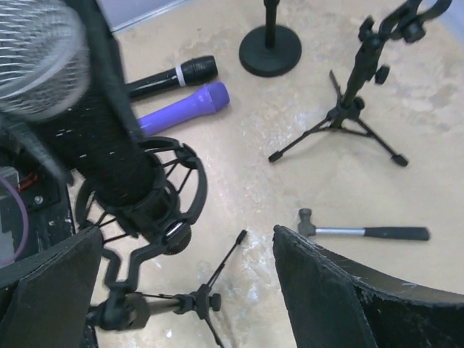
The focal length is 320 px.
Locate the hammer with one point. (363, 232)
